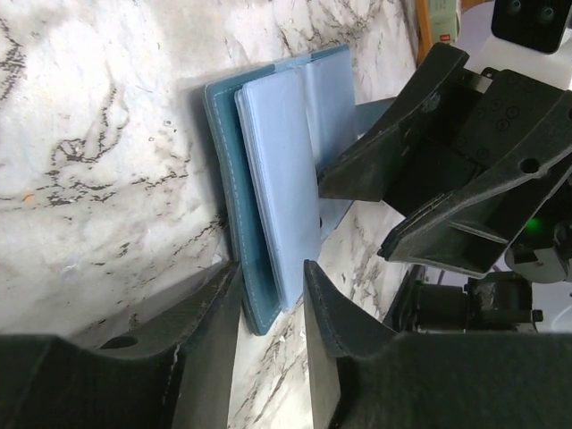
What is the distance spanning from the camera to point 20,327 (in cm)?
8.3

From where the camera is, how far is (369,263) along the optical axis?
13.30 inches

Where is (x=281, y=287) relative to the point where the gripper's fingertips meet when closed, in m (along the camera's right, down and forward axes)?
(0.004, 0.010, 0.016)

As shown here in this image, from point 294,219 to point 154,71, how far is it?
0.271 ft

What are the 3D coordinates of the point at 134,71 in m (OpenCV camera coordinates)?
(-0.042, -0.040, 0.108)

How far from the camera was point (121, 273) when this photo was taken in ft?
0.347

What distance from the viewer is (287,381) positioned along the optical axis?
20.0 cm

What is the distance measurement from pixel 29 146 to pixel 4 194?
0.039 ft

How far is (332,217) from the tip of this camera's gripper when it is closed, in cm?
9.2

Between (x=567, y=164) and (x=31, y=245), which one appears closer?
(x=31, y=245)

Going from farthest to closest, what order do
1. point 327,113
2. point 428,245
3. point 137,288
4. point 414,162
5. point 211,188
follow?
point 414,162, point 327,113, point 428,245, point 211,188, point 137,288

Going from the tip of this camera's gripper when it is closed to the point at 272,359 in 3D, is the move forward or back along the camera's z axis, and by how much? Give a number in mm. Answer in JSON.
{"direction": "forward", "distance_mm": 36}

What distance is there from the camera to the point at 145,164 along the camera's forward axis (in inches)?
4.44

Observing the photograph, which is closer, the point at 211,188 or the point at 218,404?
the point at 218,404

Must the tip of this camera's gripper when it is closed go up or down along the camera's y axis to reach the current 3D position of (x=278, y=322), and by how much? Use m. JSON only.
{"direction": "down", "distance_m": 0.032}

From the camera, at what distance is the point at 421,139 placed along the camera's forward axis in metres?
0.240

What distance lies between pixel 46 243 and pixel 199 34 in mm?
85

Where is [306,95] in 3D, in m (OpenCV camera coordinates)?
(0.010, -0.058, 0.190)

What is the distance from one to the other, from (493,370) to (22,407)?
3.9 centimetres

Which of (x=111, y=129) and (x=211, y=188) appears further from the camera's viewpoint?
(x=211, y=188)

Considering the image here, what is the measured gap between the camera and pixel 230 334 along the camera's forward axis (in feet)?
0.383

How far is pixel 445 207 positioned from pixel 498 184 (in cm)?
2.9

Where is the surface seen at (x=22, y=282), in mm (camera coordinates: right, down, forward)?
(-57, 15, 83)

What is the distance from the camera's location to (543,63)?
0.210 m

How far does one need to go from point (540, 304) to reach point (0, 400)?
49.9 cm

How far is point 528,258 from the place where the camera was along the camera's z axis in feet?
0.988

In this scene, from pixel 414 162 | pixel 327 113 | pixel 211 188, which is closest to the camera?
pixel 211 188
